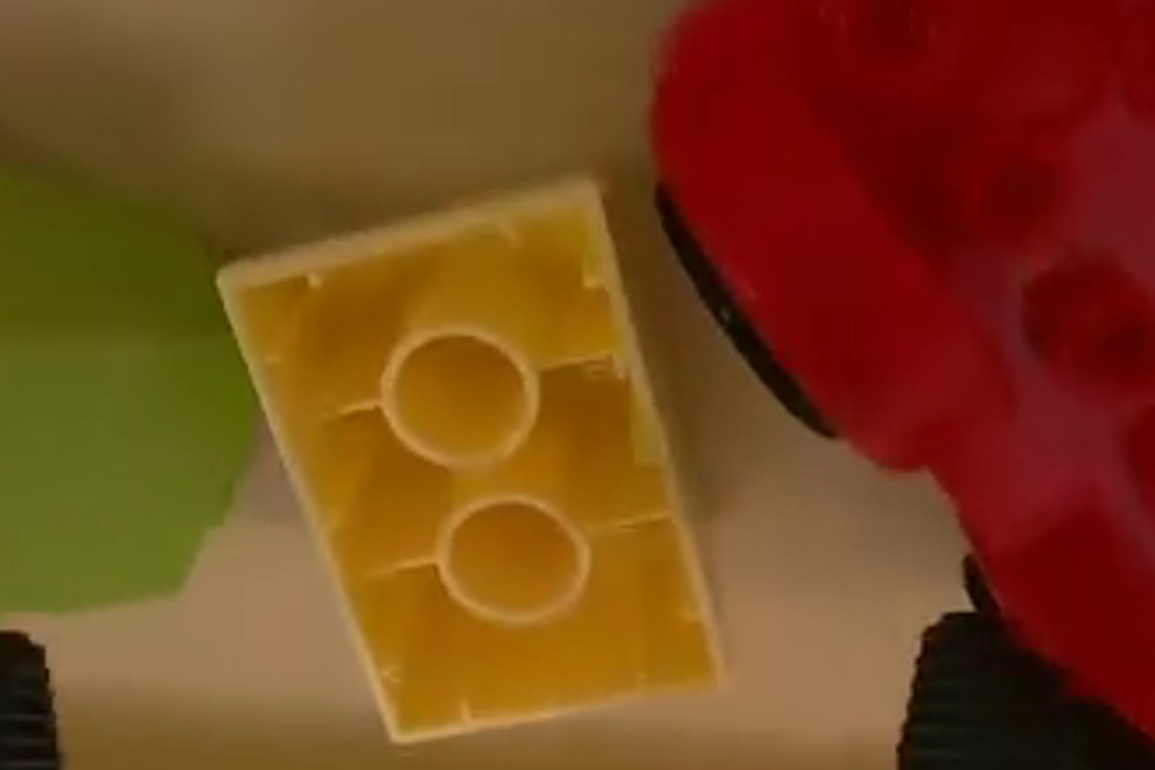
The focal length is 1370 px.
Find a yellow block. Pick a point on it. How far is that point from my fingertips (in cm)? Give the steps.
Where the fingertips would meet: pixel (484, 701), depth ~ 9.5 cm
Yellow block: pixel (442, 365), depth ~ 11.9 cm
Forward = object depth - fingertip depth = 11.9 - 9.5 = 2.4 cm
Right of the fingertips ~ -0.4 cm
Down from the fingertips ~ -2.1 cm
Straight-line distance = sqrt(forward**2 + right**2 + down**2) = sqrt(2.4**2 + (-0.4)**2 + (-2.1)**2) = 3.2 cm
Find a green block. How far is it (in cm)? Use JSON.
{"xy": [22, 411], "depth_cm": 11.2}
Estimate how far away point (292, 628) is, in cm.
15.2
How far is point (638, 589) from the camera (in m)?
0.125
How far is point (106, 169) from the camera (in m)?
0.137
